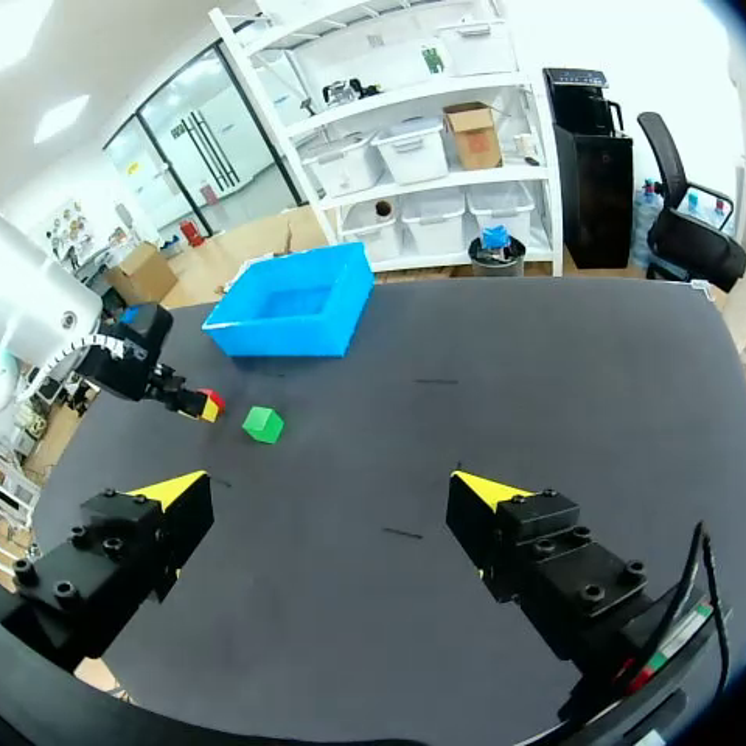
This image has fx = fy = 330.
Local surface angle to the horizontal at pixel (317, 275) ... 85 degrees
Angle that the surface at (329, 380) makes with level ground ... 0 degrees
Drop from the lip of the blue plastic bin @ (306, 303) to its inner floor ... 2.7 in
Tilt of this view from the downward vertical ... 44 degrees
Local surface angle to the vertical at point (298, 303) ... 87 degrees
